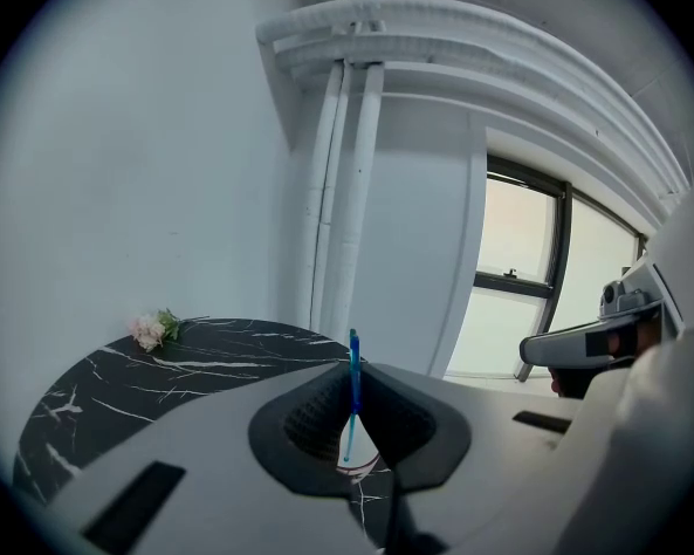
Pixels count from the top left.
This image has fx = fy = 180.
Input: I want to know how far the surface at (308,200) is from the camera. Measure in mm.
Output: 783 millimeters
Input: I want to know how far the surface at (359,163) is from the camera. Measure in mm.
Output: 694 millimeters
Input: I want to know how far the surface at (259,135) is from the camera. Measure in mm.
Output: 705 millimeters
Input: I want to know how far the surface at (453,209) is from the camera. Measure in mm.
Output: 846 millimeters
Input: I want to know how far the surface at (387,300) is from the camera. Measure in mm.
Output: 1017 millimeters
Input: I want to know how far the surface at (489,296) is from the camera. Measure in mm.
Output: 1149 millimeters
